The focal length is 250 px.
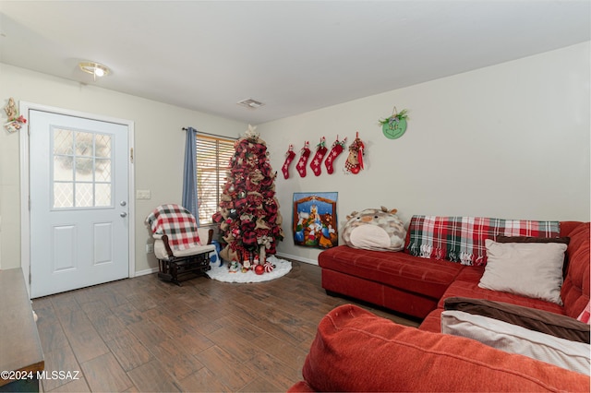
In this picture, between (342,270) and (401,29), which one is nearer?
(401,29)

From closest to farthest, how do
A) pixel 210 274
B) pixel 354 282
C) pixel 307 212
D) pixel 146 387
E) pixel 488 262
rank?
pixel 146 387 → pixel 488 262 → pixel 354 282 → pixel 210 274 → pixel 307 212

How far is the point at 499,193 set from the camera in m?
2.58

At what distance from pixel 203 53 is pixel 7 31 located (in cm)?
150

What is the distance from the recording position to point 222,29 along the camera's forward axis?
2.03 meters

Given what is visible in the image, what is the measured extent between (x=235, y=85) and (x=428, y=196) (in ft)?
8.73

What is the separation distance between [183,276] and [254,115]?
2.76 metres

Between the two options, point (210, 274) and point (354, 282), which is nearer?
point (354, 282)

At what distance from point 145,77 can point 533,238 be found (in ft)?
13.1

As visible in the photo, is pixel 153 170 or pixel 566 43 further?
pixel 153 170

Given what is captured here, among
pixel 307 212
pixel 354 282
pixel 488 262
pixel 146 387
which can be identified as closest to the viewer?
pixel 146 387

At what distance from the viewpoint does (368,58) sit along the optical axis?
8.20ft

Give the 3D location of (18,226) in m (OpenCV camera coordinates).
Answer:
(-2.88, 0.31, 2.65)

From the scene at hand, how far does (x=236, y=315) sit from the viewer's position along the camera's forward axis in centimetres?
236

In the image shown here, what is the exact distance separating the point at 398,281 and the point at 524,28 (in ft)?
7.55

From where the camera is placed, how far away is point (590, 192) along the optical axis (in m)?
2.19

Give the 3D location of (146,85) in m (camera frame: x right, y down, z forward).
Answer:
(-1.80, -1.35, 3.08)

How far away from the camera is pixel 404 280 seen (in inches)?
87.4

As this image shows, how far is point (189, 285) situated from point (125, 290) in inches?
27.6

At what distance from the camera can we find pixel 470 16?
1.90 meters

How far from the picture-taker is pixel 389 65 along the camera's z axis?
2.64 metres

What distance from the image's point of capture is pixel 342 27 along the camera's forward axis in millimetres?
2029

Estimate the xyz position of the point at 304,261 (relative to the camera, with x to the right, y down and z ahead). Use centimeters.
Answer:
(14, 106, 416)
